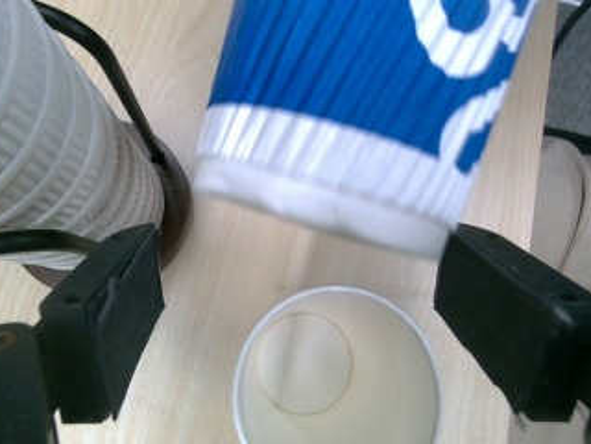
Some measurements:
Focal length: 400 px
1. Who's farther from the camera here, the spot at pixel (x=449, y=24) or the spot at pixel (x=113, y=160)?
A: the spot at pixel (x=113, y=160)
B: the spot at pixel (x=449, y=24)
A
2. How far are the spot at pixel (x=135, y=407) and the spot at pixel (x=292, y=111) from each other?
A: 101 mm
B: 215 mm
B
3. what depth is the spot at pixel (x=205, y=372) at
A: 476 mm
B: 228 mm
B
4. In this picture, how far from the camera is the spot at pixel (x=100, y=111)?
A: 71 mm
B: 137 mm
B
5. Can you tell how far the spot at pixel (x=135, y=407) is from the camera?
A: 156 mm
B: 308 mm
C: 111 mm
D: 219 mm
D
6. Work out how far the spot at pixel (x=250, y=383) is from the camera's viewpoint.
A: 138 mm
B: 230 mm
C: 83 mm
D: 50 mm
B
